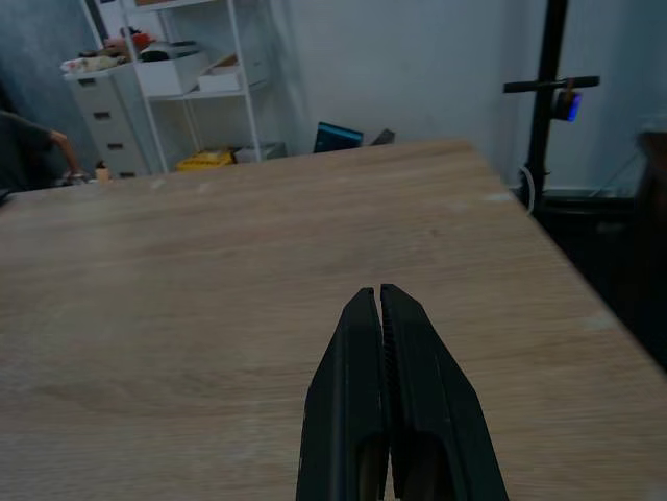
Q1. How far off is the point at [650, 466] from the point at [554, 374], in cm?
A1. about 5.7 centimeters

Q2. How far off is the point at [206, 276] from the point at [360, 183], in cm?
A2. about 21.8 centimeters

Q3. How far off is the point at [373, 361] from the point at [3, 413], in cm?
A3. about 30.0 centimeters

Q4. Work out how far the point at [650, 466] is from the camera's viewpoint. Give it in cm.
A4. about 18.5 centimeters

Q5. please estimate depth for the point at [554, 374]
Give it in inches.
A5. about 9.2 inches

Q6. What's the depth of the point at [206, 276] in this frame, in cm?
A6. about 37.4 centimeters

